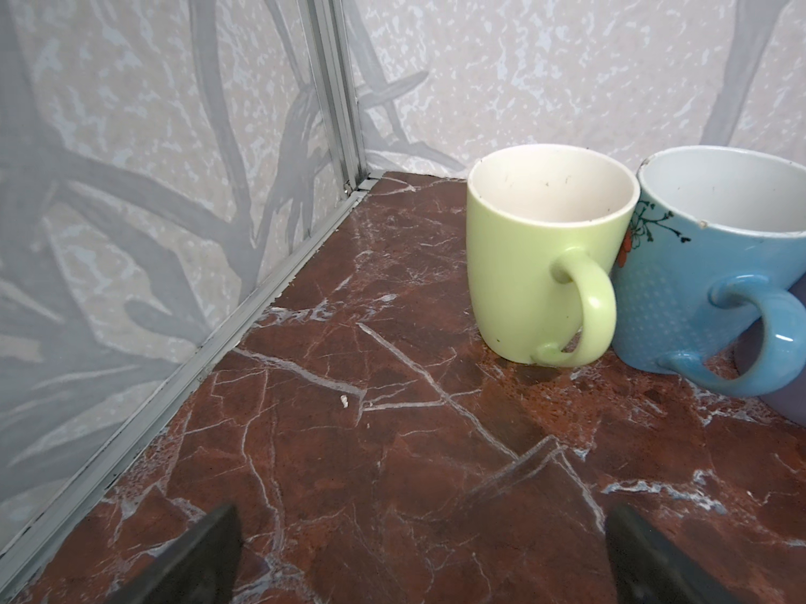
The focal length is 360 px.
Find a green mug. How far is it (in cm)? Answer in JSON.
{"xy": [552, 197], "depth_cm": 22.0}
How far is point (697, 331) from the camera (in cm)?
17.9
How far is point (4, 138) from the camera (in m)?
0.192
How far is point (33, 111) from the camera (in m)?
0.201
